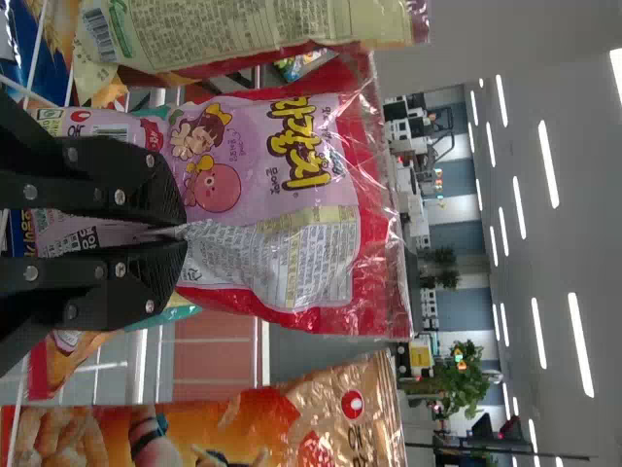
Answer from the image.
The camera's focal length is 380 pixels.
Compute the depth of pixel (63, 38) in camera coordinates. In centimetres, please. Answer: 26.3 centimetres
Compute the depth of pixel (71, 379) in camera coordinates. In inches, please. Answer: 9.3 inches
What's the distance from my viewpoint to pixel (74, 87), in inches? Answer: 10.0 inches
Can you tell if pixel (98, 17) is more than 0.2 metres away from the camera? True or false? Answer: true
